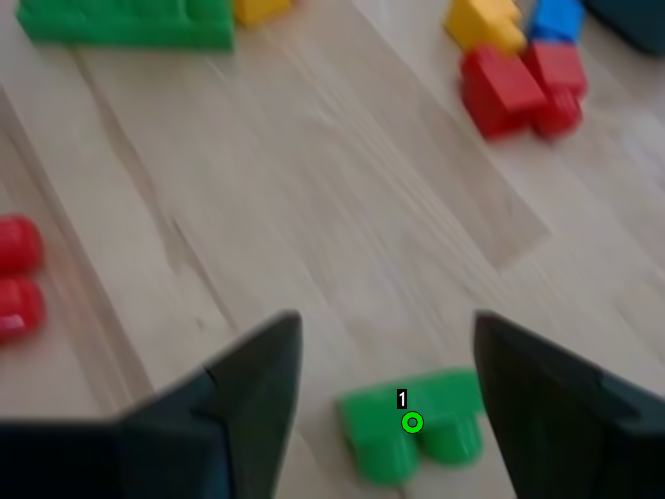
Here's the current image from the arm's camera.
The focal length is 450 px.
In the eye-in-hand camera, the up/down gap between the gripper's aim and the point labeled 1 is three inches down.
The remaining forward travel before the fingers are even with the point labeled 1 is two inches.
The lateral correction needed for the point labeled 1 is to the right.
